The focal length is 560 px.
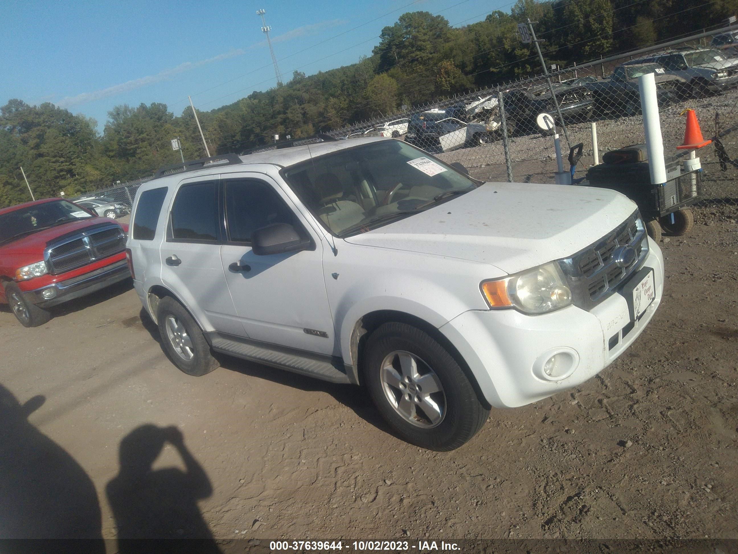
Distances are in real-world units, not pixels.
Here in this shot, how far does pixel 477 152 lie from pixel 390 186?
12.4 metres

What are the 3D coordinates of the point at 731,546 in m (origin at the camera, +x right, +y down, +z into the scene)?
(1.58, 1.17, 2.42)

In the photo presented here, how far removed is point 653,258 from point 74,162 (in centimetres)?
5689

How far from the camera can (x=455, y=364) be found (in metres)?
3.08

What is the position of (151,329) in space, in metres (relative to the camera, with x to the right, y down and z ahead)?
(-2.89, 0.70, 7.36)

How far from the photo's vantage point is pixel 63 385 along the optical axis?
6.01 meters

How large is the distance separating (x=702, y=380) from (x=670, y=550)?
1.52 m

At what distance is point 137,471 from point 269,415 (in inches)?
40.8

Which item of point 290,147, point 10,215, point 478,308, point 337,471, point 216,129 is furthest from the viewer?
point 216,129

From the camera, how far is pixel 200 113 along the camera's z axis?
205 feet

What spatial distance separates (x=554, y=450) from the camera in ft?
10.9

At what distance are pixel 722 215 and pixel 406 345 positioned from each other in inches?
205

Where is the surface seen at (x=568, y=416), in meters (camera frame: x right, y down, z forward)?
(1.30, 0.91, 3.62)

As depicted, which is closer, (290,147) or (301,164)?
(301,164)

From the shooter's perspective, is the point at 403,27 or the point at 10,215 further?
the point at 403,27

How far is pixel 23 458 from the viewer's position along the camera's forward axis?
4641mm

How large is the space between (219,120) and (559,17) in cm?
3072

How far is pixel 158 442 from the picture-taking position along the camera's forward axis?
4.48m

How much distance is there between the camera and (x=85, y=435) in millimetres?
4805

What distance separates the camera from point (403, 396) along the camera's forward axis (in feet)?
11.5

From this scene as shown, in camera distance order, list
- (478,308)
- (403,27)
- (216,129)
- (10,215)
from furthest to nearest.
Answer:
(403,27) > (216,129) > (10,215) > (478,308)

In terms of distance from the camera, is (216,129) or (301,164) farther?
(216,129)

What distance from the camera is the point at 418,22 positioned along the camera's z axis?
217ft
